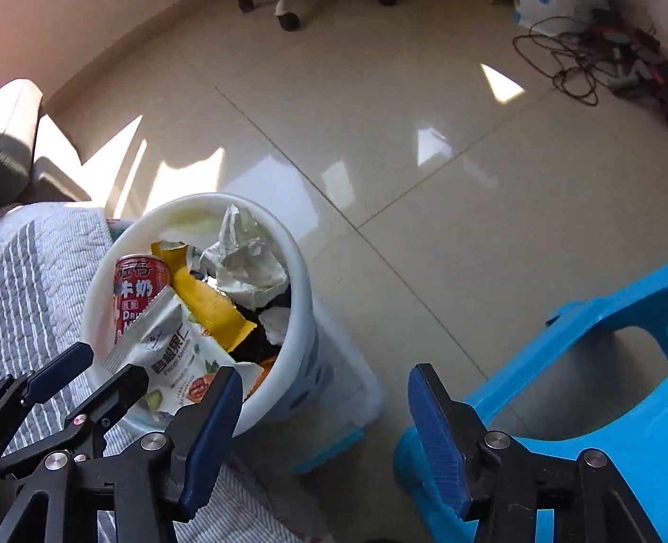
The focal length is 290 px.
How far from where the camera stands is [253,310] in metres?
0.23

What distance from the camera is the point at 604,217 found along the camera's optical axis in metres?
0.49

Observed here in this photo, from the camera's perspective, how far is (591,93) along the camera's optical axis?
0.61 meters

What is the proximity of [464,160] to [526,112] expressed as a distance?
0.24 meters

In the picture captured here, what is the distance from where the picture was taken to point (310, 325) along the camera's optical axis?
20.4 centimetres

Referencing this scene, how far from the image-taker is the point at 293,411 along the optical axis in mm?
308

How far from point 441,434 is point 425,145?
608 mm

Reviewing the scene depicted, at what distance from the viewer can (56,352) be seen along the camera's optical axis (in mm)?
266

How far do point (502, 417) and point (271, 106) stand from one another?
2.503 feet

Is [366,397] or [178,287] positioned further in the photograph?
[366,397]

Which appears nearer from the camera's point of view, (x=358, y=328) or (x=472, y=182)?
(x=358, y=328)

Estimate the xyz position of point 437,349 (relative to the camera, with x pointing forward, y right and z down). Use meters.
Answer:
(0.454, 0.147, 0.109)

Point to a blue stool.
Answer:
(637, 413)

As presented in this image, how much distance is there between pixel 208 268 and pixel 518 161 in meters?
0.59

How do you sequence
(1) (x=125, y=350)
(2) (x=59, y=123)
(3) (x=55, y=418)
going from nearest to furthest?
(1) (x=125, y=350) → (3) (x=55, y=418) → (2) (x=59, y=123)

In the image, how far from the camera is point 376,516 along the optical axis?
0.38 metres

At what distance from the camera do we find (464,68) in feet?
2.24

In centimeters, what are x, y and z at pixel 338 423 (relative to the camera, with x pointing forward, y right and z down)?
(33.2, 0.5, 16.0)
